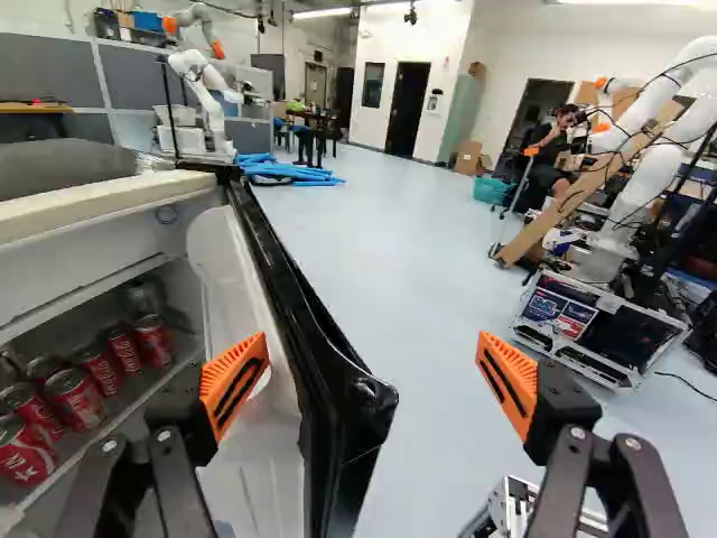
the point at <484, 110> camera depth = 18.3 ft.
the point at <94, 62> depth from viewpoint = 6.6 ft.
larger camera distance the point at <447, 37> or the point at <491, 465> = The point at <447, 37>.
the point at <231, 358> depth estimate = 0.5 ft.
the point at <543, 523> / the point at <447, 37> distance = 23.4 ft.
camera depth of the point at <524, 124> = 17.6 ft.
